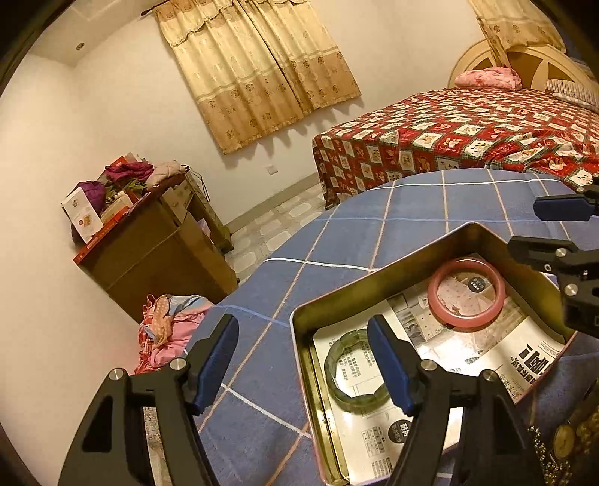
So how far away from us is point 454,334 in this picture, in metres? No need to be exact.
0.15 m

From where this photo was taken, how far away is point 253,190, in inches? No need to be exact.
84 in

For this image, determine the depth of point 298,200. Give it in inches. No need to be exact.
84 in

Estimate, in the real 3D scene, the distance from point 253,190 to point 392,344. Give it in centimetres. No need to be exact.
221 cm

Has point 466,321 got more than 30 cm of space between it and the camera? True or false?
false

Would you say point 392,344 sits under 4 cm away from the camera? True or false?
false

